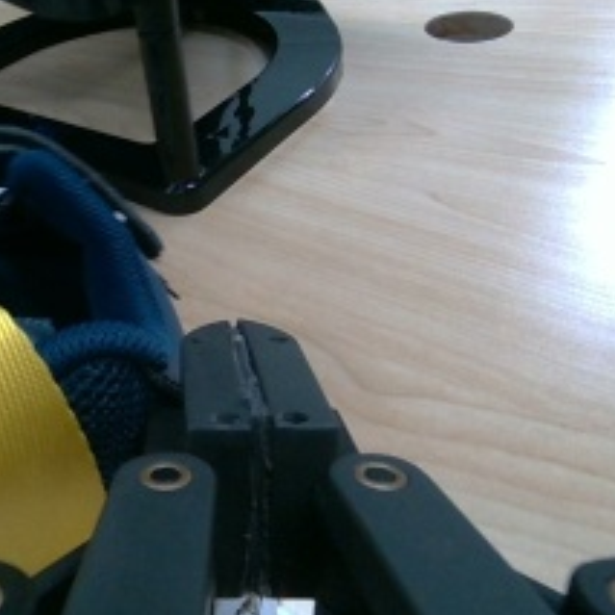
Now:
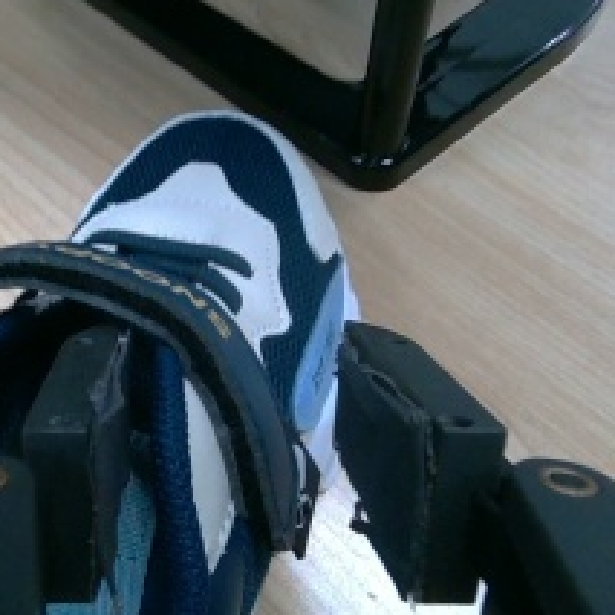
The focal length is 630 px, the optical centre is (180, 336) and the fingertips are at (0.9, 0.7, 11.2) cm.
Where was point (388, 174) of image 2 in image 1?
[194, 197]
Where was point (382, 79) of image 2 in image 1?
[168, 137]
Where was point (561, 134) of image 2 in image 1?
[325, 154]
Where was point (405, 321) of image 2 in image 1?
[224, 294]
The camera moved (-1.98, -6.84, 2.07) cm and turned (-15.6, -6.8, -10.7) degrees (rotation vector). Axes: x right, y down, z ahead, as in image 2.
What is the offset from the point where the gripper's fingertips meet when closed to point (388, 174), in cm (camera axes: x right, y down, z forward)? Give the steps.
Match in image 1: (194, 197)
Lens distortion: small
With the camera's turn undone = (194, 197) rotated by (15.6, 6.8, 10.7) degrees = (321, 11)
Parallax in y = 11 - 174 = -163 px
Pixels from centre = 11 - 336 = -325 px
Depth = (focal length * move down - pixels from centre * move ahead) / parallax = (630 * (-6.84) - (-325) * 2.07) / (-163) = (-4309.2 - (-672.75)) / (-163) = -3636.45 / (-163) = 22.3 cm
Right of the camera = (x - centre x) * depth / focal length = (388 - 180) * 22.3 / 630 = 7.4 cm
Down from the camera = (y - centre y) * depth / focal length = (174 - 336) * 22.3 / 630 = -5.7 cm
Offset = (right, down, depth) - fingertips = (7.4, -5.7, 22.3) - (0.9, 0.7, 11.2) = (6.5, -6.4, 11.1) cm
Between the fingers? no
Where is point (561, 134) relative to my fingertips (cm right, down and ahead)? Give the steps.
Match in image 1: (325, 154)
Lens distortion: small
With the camera's turn undone = (325, 154) rotated by (15.6, 6.8, 10.7) degrees = (485, -20)
Parallax in y = -20 - 134 = -154 px
Pixels from centre = -20 - 336 = -356 px
Depth = (focal length * move down - pixels from centre * move ahead) / parallax = (630 * (-6.84) - (-356) * 2.07) / (-154) = (-4309.2 - (-736.92)) / (-154) = -3572.28 / (-154) = 23.2 cm
Right of the camera: about 14.2 cm
Down from the camera: about -7.5 cm
Offset = (right, down, depth) - fingertips = (14.2, -7.5, 23.2) - (0.9, 0.7, 11.2) = (13.3, -8.2, 12.0) cm
Between the fingers? no
